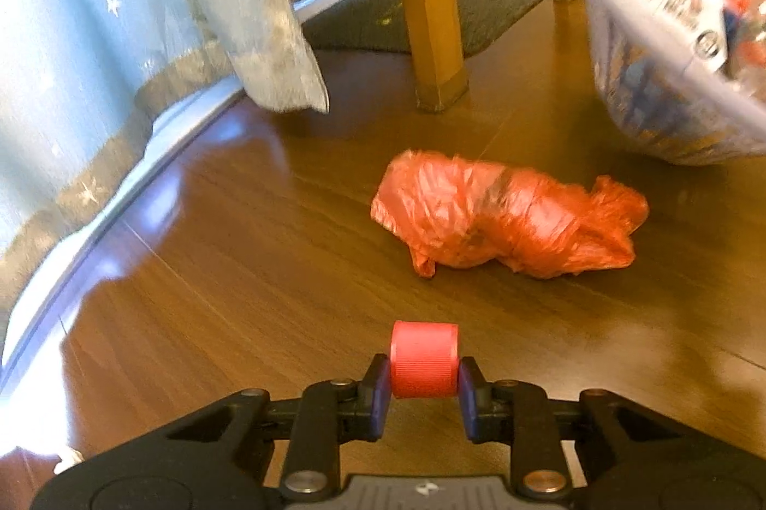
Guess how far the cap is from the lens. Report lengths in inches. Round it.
about 6 inches
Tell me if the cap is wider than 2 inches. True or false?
false
